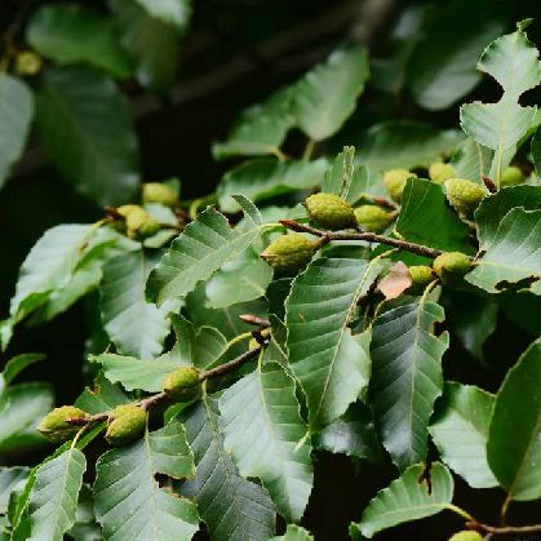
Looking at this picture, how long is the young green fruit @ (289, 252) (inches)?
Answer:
0.8
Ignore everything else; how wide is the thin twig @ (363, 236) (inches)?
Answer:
0.1
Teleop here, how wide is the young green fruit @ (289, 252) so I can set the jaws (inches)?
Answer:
0.5
